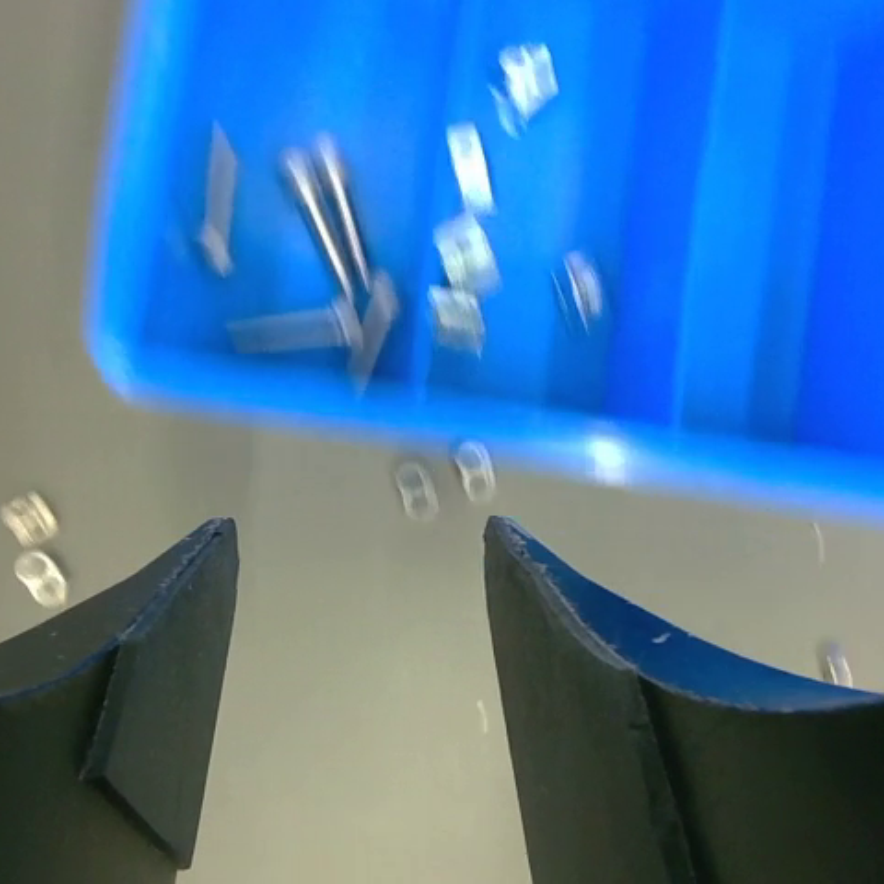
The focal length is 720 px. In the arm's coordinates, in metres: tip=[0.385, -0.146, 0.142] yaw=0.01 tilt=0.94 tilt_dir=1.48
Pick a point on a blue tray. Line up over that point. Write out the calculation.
Blue tray: at (732, 151)
Where the gripper would land: (318, 514)
Error right in the image ≈ 0.165 m
Error up in the image ≈ 0.143 m
Image right, in the arm's axes = (cos(yaw), sin(yaw)) = (cos(0.01), sin(0.01)) = (1.000, 0.010)
Image up, in the arm's axes = (-sin(yaw), cos(yaw)) = (-0.010, 1.000)
Move = error right × image right + error up × image up = 0.165 × (1.000, 0.010) + 0.143 × (-0.010, 1.000) = (0.164, 0.145) m
Target = tip + move = (0.385, -0.146) + (0.164, 0.145) = (0.549, -0.001) m
Length of the move = √(0.164² + 0.145²) = 0.219 m
Lined up already (within 0.02 m)? 0.219 ≥ 0.02, so no
